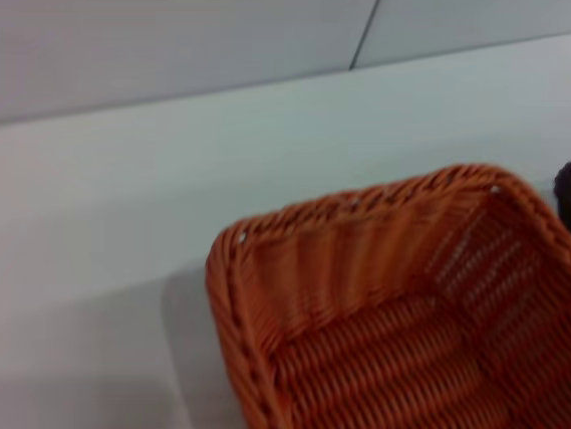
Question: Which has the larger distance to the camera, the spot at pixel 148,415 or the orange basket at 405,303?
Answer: Farther: the orange basket at 405,303

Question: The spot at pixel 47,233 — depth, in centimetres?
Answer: Close to 39.3 cm.

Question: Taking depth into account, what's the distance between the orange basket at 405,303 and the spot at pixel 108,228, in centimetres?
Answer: About 21.0 cm.

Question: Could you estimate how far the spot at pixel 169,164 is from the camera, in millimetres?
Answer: It's 448 mm away.

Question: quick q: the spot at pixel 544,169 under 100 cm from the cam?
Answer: Yes

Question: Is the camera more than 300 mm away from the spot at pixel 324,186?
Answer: Yes

